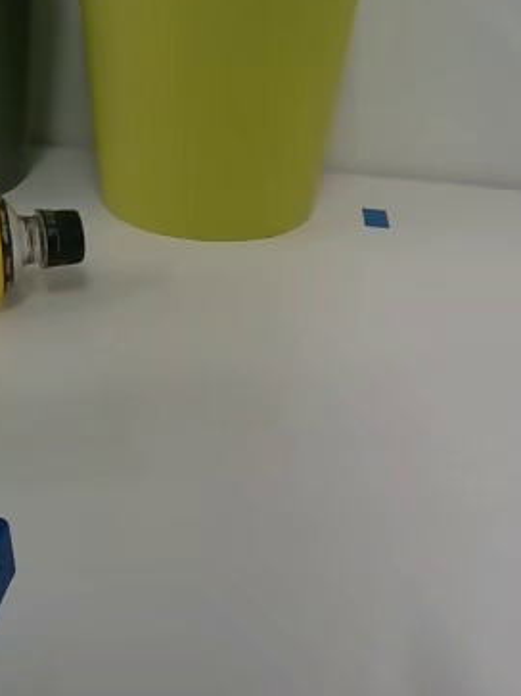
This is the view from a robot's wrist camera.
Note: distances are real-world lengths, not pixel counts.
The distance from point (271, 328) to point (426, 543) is 0.17 m.
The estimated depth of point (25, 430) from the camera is 0.33 m.
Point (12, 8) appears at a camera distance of 0.49 m.
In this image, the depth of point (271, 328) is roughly 0.42 m.
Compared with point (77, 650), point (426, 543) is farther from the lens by 0.05 m.
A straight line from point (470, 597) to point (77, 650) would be 0.13 m long.
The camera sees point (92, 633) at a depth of 0.24 m.
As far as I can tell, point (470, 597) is 0.27 m from the camera.
